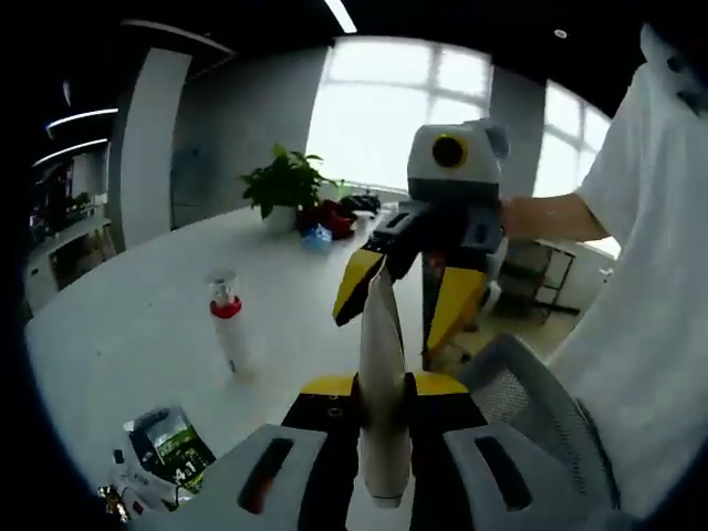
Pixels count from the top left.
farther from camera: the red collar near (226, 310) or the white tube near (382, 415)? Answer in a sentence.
My answer is the red collar.
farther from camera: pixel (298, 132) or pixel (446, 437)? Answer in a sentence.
My answer is pixel (298, 132).
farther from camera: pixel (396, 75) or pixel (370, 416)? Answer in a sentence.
My answer is pixel (396, 75).
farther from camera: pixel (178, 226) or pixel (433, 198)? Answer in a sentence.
My answer is pixel (178, 226).
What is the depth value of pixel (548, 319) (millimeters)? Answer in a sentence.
Its depth is about 2038 mm.
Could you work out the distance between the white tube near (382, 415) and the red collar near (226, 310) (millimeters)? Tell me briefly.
Around 239 mm, point to point.
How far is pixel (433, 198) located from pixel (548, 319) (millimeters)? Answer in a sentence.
My estimate is 2668 mm.
